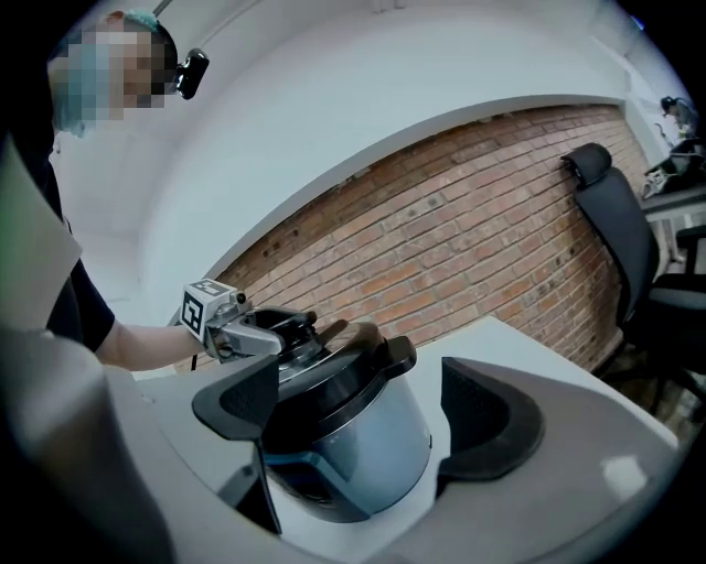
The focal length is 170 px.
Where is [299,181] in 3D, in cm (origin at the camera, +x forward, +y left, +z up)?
(51.2, 19.4, 34.0)

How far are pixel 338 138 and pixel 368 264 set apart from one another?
1.526 feet

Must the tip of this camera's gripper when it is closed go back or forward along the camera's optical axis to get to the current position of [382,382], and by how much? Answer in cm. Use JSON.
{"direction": "forward", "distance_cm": 4.7}

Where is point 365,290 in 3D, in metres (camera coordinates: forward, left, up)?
(0.613, -0.038, -0.041)

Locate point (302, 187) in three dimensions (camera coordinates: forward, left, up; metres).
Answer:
(0.514, 0.180, 0.314)

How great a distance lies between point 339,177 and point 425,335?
2.140 feet

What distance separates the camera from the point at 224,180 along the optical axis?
624mm

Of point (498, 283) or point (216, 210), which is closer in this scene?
point (498, 283)

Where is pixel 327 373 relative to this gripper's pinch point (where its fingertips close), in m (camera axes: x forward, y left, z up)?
(0.034, 0.019, -0.035)

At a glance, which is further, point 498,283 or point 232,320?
point 498,283

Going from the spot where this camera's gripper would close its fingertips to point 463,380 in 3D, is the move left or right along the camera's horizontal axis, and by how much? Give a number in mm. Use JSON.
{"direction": "right", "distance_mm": 57}

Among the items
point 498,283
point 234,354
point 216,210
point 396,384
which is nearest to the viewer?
point 396,384

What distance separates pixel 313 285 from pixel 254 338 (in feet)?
1.612

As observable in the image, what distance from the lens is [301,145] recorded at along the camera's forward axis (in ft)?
1.653

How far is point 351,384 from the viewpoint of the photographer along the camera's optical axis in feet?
0.454

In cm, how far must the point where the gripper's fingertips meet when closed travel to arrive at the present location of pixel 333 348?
8.8

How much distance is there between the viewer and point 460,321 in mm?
525

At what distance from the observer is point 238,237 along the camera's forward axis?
601 mm

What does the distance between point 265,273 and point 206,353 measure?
60.7 centimetres

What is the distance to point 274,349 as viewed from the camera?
0.185 meters

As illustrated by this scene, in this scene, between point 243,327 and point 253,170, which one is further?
point 253,170

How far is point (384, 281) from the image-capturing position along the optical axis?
59.3 cm

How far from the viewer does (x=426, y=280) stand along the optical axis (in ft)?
1.815

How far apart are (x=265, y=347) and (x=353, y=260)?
47.4 centimetres

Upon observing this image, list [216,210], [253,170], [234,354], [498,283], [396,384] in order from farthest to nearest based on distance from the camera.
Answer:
[216,210] > [253,170] > [498,283] > [234,354] > [396,384]

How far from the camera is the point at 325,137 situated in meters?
0.479

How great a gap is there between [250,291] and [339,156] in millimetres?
739
